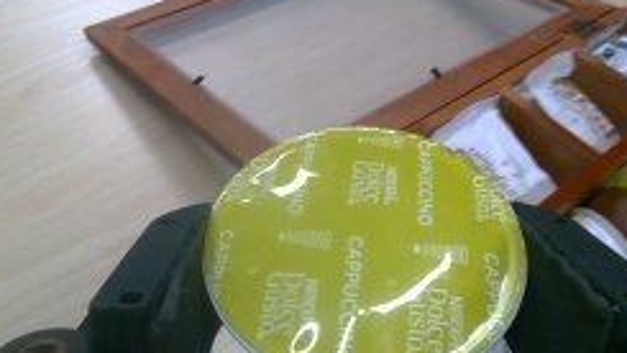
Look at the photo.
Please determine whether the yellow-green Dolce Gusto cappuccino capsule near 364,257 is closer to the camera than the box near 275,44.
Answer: Yep
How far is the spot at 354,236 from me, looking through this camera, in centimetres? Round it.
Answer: 9 cm
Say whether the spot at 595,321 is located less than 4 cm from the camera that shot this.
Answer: Nope
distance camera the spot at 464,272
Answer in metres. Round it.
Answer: 0.08 m
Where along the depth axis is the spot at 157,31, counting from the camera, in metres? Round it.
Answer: 0.34 m
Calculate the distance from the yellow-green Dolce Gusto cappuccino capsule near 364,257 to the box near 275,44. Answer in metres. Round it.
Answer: 0.28 m
